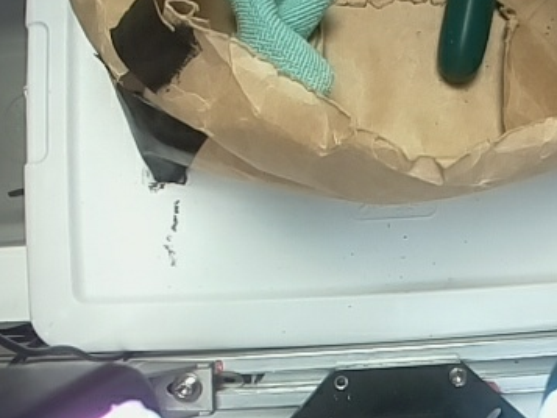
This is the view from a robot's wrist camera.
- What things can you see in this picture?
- I can see a worn brown container with black tape, a teal textured fabric-like item, a dark green rounded object, a white plastic surface, and metal and black hardware with screws.
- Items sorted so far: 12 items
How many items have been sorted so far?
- 12 items have been sorted so far.
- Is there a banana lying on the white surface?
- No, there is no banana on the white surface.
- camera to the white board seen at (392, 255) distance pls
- In camera coordinates, the white board seen at (392, 255) has a depth of 0.272 metres.
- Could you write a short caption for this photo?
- A crumpled brown container holding a teal item and a dark green object sits on a white plastic surface.
